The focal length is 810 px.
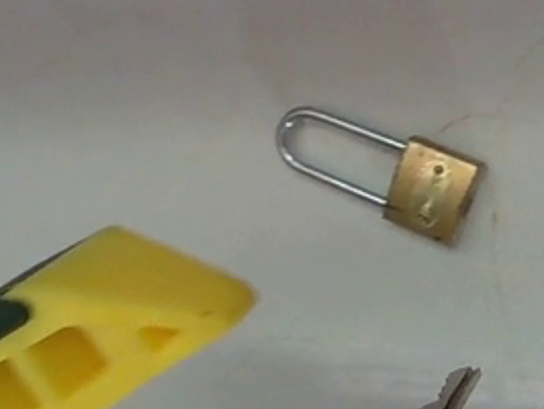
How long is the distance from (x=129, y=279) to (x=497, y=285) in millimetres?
162

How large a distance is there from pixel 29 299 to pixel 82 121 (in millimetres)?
209

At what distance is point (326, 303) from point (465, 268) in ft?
0.183

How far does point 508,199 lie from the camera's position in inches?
10.22

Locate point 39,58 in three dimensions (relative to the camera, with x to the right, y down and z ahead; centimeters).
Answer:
(-9.5, -6.1, 34.0)

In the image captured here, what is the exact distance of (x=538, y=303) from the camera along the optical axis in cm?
26.2

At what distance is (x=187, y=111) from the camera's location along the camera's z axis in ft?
1.021

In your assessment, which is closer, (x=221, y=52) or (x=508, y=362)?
(x=508, y=362)

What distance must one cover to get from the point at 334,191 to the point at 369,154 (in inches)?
0.77

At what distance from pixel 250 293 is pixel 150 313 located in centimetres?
1.8

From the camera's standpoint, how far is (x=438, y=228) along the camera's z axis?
0.860 feet

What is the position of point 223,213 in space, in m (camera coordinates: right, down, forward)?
(-0.018, 0.003, 0.313)

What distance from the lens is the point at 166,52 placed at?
31.0 cm

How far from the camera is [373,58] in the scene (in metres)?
0.271

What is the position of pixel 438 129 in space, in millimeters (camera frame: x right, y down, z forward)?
(56, -25, 266)

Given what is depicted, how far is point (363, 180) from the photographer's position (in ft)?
0.927

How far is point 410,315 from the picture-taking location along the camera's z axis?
0.935 ft

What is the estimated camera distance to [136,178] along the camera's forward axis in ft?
1.081

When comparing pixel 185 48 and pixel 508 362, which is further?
pixel 185 48

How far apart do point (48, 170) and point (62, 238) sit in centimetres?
3.0
